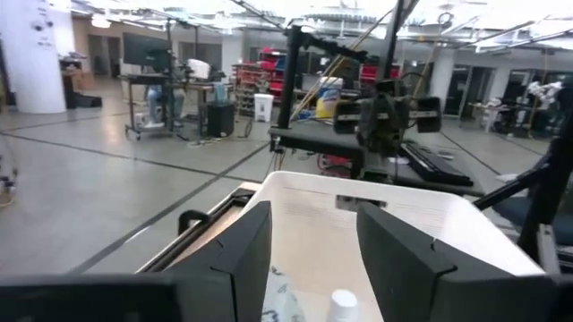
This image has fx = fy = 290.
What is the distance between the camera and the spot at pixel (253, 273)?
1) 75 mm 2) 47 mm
1)
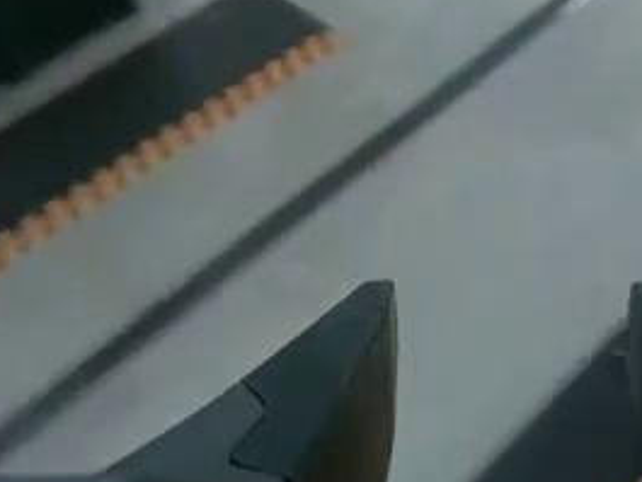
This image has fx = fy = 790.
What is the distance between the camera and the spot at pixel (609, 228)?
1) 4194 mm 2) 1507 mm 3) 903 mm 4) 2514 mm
2)
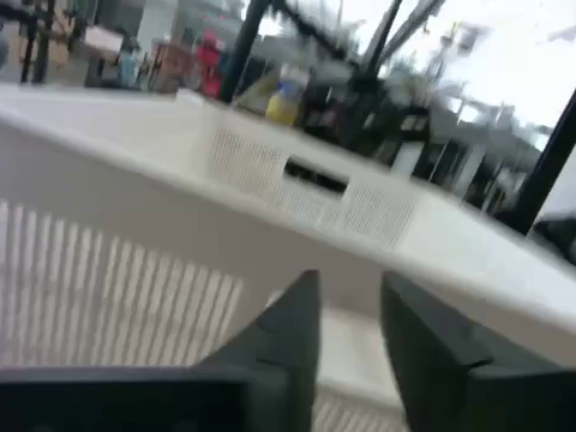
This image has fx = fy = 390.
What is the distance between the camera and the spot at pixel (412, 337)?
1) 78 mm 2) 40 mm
1)
